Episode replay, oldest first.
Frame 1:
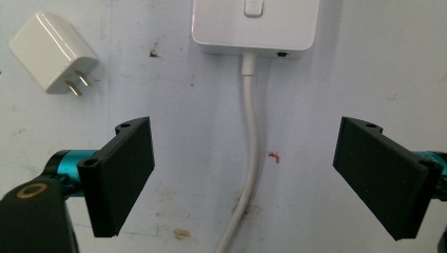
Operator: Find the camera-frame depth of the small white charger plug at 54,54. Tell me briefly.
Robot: Maybe 17.8 cm.
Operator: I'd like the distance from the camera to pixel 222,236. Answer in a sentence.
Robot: That's 20.5 cm.
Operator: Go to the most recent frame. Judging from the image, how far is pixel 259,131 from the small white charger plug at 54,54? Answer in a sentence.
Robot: The distance is about 17.5 cm.
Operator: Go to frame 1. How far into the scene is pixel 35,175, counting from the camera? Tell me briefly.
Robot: Close to 22.4 cm.
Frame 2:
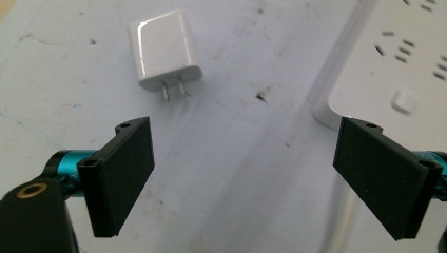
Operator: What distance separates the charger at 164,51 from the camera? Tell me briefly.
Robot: Somewhere near 16.3 cm.
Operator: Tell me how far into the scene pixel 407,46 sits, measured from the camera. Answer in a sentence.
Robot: Pixel 407,46 sits about 15.0 cm away.
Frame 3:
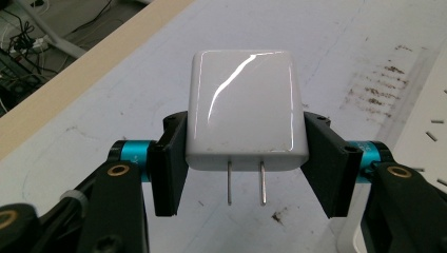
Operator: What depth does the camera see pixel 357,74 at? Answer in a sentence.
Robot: That's 22.1 cm.
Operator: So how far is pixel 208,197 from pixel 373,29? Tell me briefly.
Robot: roughly 24.9 cm
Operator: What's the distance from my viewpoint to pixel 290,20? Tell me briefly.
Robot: Maybe 27.4 cm.
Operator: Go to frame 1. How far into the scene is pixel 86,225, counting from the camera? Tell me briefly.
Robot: 22.3 cm.
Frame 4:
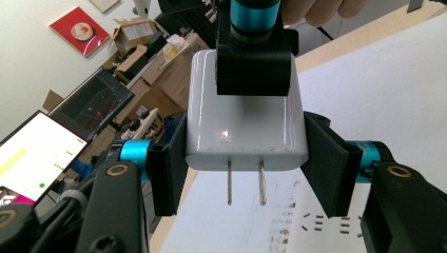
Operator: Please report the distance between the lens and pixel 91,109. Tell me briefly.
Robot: Depth: 168.7 cm.
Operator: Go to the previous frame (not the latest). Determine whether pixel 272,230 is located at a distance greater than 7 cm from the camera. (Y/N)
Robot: Y
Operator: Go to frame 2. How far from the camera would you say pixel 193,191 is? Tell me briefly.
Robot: Roughly 17.2 cm from the viewpoint.
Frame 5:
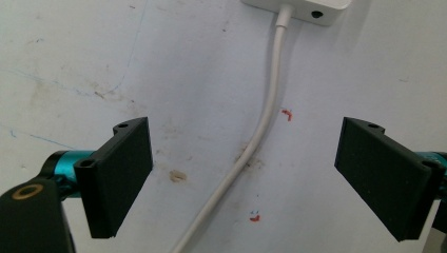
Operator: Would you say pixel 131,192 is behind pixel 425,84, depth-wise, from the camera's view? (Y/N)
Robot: N
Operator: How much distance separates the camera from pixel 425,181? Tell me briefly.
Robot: About 6.3 cm from the camera.
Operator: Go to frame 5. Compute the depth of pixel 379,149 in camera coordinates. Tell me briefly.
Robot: Looks like 8.0 cm.
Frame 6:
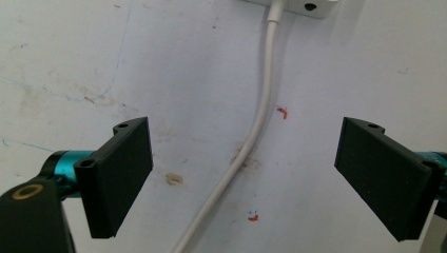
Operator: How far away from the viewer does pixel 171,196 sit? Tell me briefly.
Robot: About 20.8 cm from the camera.
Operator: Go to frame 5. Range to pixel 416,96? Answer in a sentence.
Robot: The camera is 19.3 cm from pixel 416,96.
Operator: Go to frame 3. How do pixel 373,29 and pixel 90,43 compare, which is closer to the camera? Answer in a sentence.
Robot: Pixel 373,29 is nearer.
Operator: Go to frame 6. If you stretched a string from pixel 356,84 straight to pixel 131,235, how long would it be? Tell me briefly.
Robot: Just about 24.1 cm.
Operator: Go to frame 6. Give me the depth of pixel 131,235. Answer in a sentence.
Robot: I'd estimate 21.3 cm.
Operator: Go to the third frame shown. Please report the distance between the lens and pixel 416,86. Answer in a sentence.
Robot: That's 20.4 cm.
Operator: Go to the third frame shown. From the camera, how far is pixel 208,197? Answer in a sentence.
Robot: The depth is 18.1 cm.
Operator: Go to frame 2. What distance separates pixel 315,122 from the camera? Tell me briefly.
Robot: Looks like 17.4 cm.
